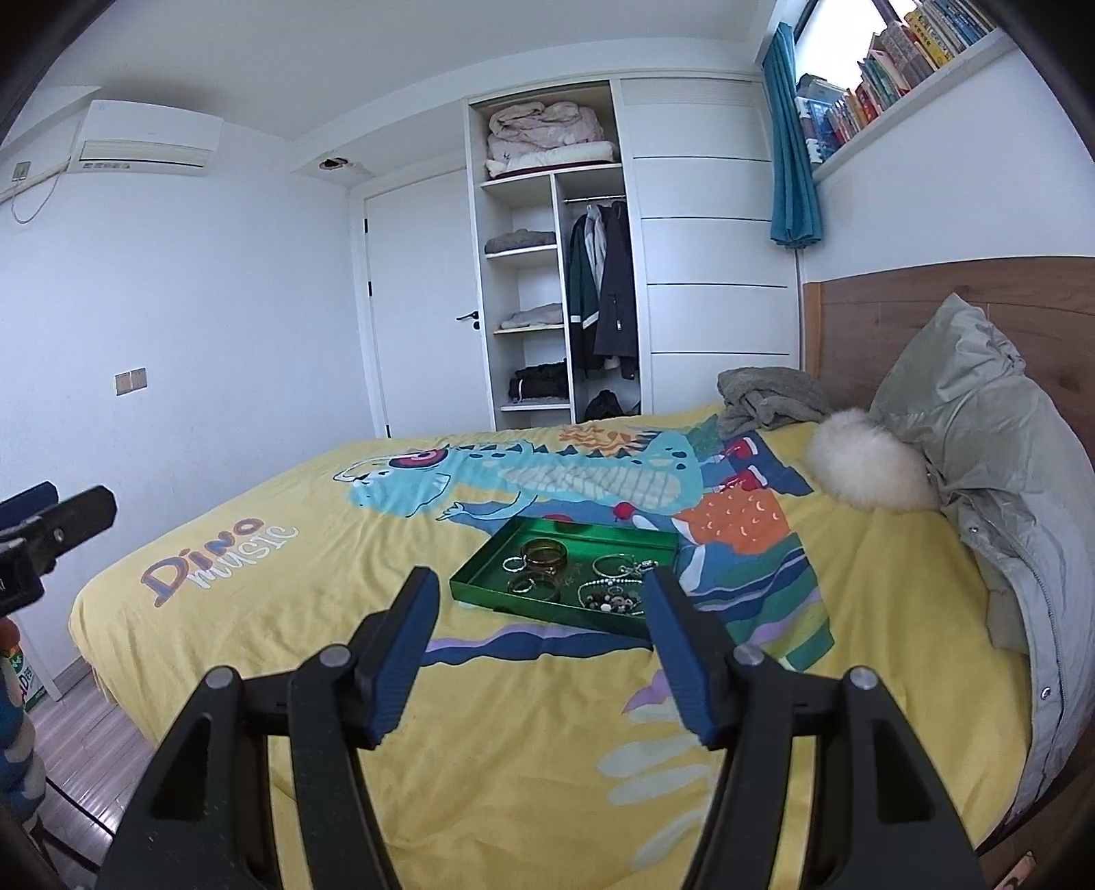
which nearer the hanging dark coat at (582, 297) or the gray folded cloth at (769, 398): the gray folded cloth
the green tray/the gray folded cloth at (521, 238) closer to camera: the green tray
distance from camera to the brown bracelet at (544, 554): 68.0 cm
